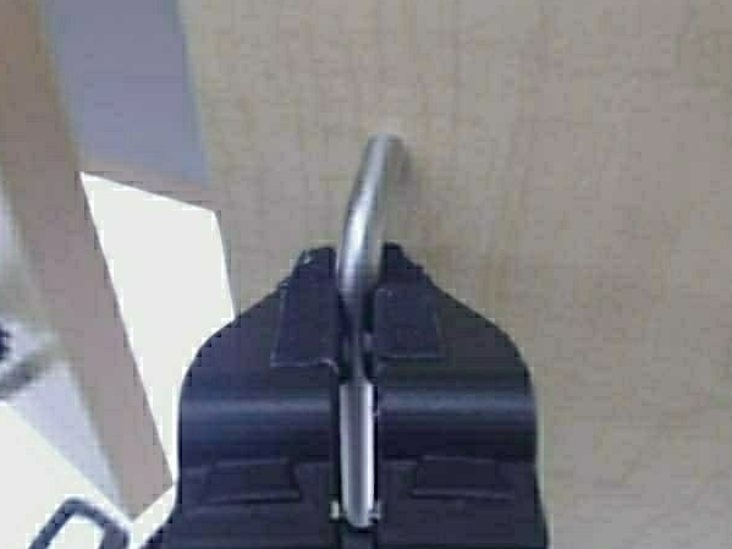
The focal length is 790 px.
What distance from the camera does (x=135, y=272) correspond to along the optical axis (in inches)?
27.62

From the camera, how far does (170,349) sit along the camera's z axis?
0.642 m

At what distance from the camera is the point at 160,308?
2.205 feet

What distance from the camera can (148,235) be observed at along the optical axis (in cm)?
73.5

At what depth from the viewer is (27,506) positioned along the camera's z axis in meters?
0.544

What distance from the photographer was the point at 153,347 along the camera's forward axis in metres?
0.642

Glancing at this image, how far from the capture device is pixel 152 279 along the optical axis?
69.5 cm

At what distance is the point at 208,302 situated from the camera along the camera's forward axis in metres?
0.680

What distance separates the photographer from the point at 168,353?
638 millimetres
